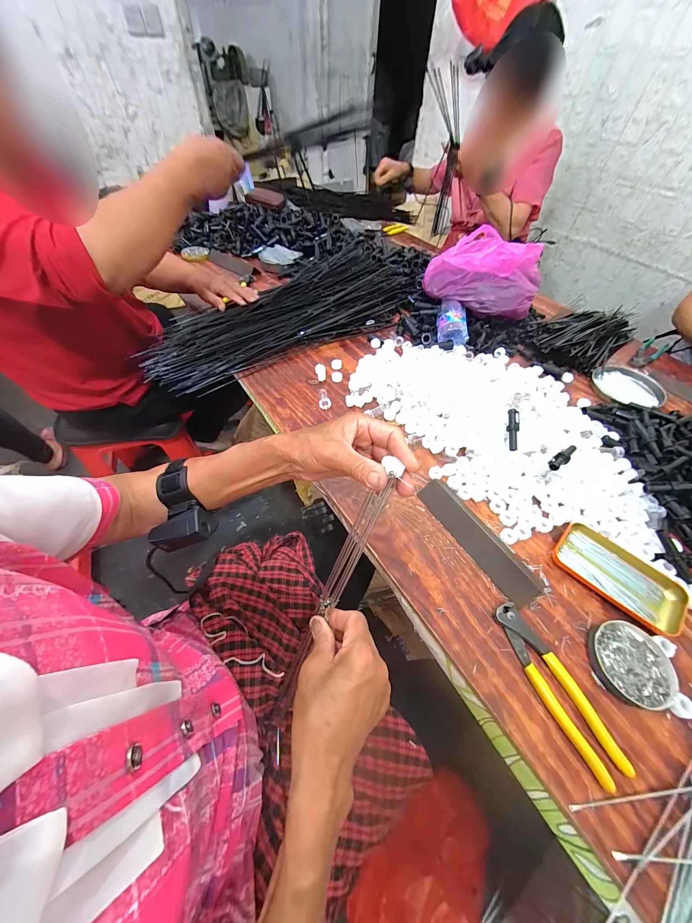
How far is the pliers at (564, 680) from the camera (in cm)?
32.9
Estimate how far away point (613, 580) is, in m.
0.391
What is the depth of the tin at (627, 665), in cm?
34.4
